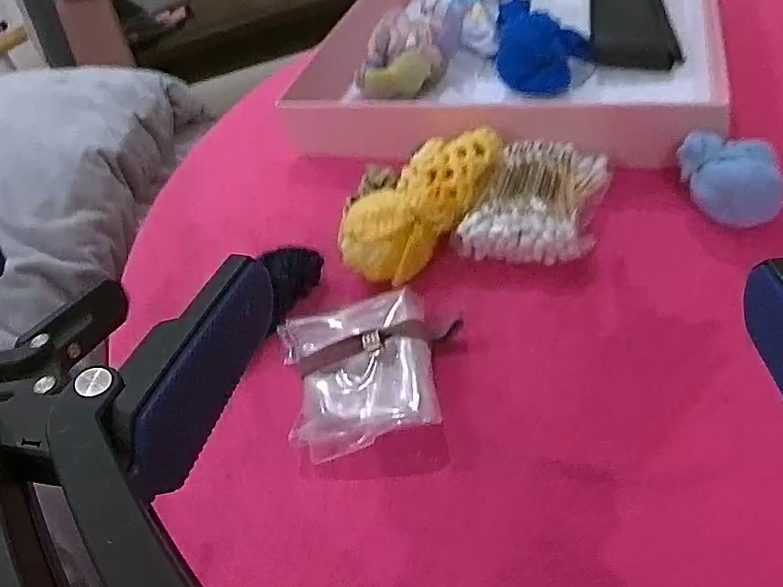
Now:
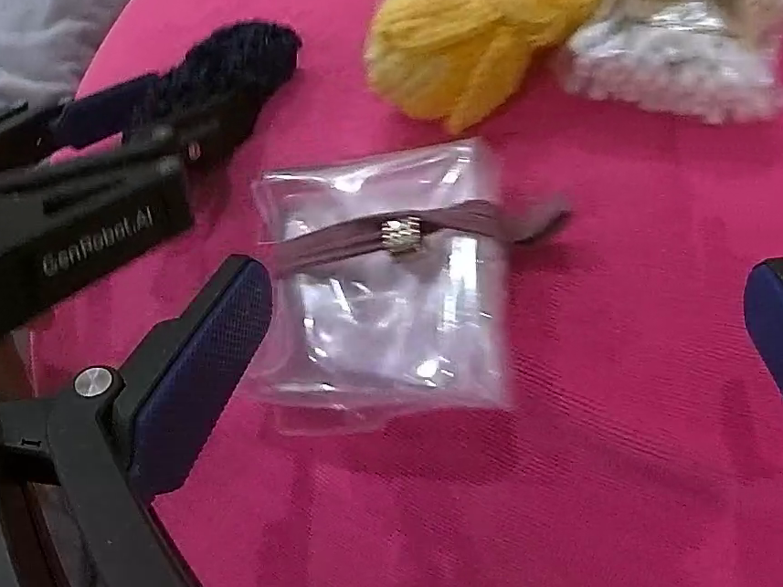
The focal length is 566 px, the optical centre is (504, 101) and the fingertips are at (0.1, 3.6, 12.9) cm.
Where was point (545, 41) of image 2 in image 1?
[443, 229]
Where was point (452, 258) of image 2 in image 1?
[400, 351]
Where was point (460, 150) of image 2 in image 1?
[399, 293]
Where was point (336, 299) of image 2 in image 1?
[335, 382]
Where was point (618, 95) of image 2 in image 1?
[491, 255]
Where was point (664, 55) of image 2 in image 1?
[511, 229]
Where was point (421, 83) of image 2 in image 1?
[374, 260]
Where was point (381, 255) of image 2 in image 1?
[360, 354]
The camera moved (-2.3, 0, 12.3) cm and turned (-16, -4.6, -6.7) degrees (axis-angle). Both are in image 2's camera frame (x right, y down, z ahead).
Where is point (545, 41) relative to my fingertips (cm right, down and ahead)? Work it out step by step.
In image 1: (443, 229)
Lens distortion: small
Without the rotation = (443, 229) rotated by (16, 4.6, 6.7) degrees = (485, 64)
Parallax in x = 485 − 545 = -60 px
Pixels from centre = 485 − 504 = -19 px
Depth = (focal length × move right − pixels from centre × move ahead) ÷ parallax = (566 × (-2.3) − (-19) × 12.3) ÷ (-60) = (-1301.8 − (-233.7)) ÷ (-60) = -1068.1 ÷ (-60) = 17.8 cm
Right of the camera = (x − centre x) × depth ÷ focal length = (545 − 504) × 17.8 ÷ 566 = 1.3 cm
Down from the camera = (y − centre y) × depth ÷ focal length = (41 − 101) × 17.8 ÷ 566 = -1.9 cm
Offset = (right, down, depth) − fingertips = (1.3, -1.9, 17.8) − (0.1, 3.6, 12.9) = (1.2, -5.5, 4.9) cm
Between the fingers? no
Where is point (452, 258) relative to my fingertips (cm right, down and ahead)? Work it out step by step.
In image 1: (400, 351)
Lens distortion: too large to triangulate
Depth by eye ≈ 13.8 cm
Right of the camera ≈ -1.3 cm
Down from the camera ≈ 4.0 cm
Offset = (right, down, depth) − fingertips = (-1.3, 4.0, 13.8) − (0.1, 3.6, 12.9) = (-1.4, 0.4, 0.9) cm
Between the fingers? maybe
